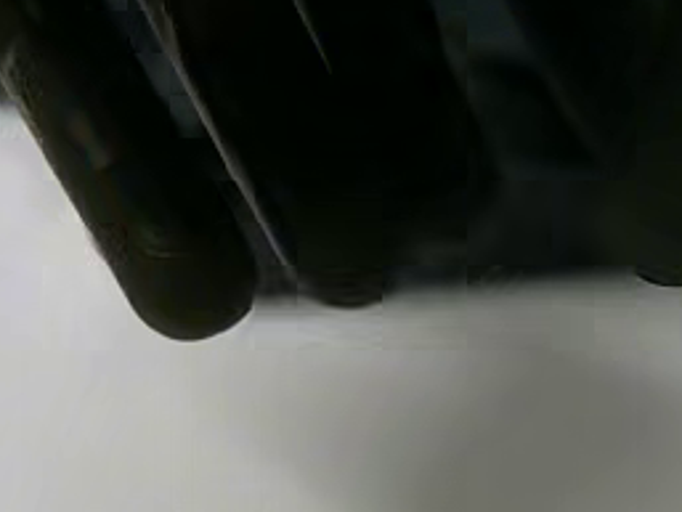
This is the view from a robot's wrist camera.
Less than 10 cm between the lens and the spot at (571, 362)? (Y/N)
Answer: N
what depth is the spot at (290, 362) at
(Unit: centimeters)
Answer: 26.5 cm
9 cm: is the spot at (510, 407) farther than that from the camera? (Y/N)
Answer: Y
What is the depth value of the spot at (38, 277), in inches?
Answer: 13.1 in
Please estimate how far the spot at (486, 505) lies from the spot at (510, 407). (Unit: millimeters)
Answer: 23 mm
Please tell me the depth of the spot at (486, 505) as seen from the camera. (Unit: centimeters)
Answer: 22.0 cm
